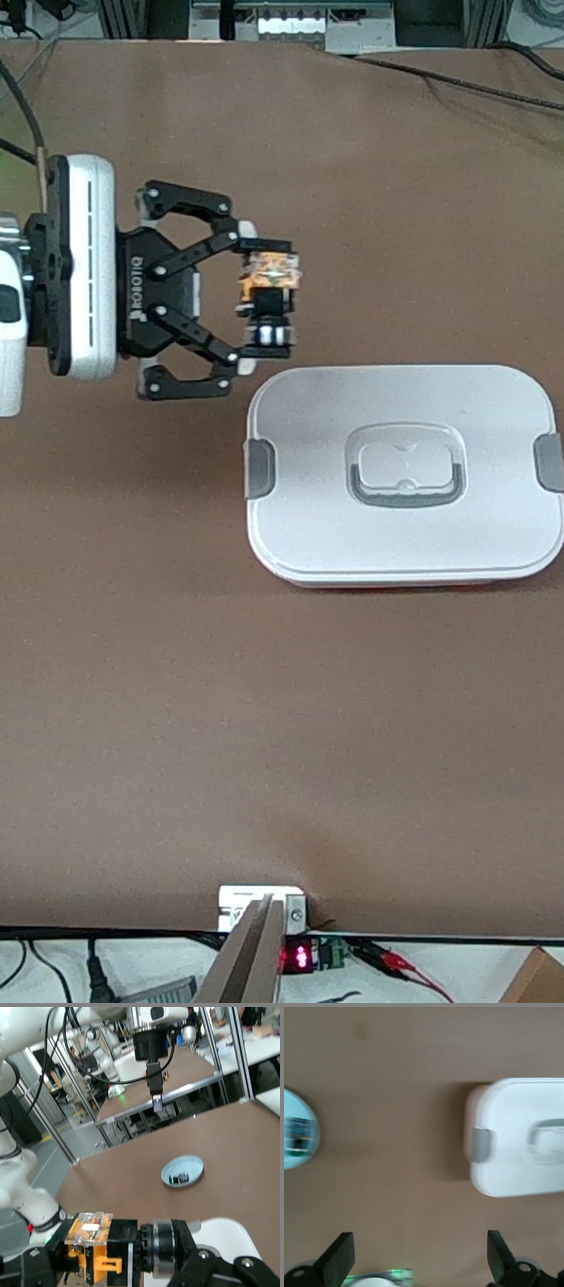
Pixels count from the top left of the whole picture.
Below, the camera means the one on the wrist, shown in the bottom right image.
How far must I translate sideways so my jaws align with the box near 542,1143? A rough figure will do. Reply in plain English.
Just about 217 millimetres to the right.
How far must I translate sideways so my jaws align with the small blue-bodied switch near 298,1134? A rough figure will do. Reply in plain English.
Just about 275 millimetres to the left.
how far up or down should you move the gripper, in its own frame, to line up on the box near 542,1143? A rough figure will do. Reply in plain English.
Looks like 49 millimetres up.
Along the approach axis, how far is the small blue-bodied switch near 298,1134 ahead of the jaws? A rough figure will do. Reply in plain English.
Approximately 305 millimetres.
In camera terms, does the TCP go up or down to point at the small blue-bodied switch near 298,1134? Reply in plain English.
Up, as the camera sees it.
